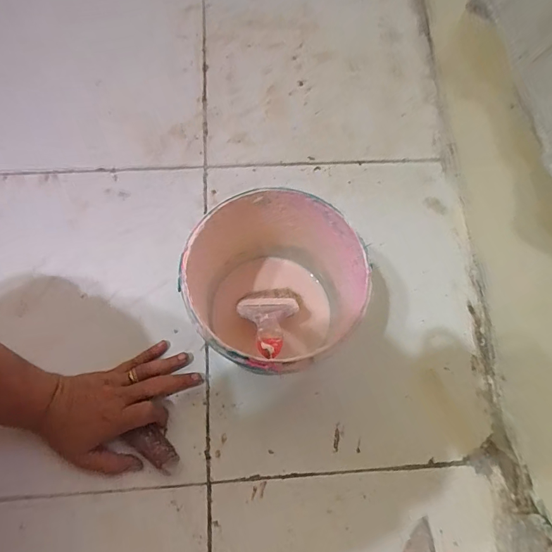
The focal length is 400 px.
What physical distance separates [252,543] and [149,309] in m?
0.275

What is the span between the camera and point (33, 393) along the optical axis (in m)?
0.405

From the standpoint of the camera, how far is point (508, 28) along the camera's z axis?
0.348 m

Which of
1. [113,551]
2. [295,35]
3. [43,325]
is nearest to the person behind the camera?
[113,551]

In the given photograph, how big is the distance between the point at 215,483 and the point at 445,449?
255 mm

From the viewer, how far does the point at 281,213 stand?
40.0 centimetres

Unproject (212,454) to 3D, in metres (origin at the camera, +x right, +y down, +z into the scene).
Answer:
(-0.069, 0.193, 0.433)

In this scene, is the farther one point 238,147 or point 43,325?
point 238,147

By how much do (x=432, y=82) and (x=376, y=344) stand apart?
0.422m

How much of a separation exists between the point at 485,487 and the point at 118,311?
17.93 inches

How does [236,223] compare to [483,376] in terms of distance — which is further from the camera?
[483,376]

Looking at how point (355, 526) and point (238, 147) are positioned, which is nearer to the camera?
point (355, 526)

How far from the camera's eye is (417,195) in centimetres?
55.4

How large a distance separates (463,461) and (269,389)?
0.226 meters

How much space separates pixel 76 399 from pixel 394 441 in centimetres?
34.5

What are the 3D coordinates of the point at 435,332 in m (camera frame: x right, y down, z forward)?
(0.195, 0.068, 0.489)

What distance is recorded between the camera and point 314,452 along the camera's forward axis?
44.1cm

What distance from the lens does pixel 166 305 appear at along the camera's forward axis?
1.590 feet

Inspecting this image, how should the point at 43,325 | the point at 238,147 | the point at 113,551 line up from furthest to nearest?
the point at 238,147, the point at 43,325, the point at 113,551

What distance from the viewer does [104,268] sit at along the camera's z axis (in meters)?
0.495

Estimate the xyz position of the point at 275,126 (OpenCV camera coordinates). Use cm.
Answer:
(0.0, -21.7, 57.9)

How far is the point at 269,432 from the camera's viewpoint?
445mm
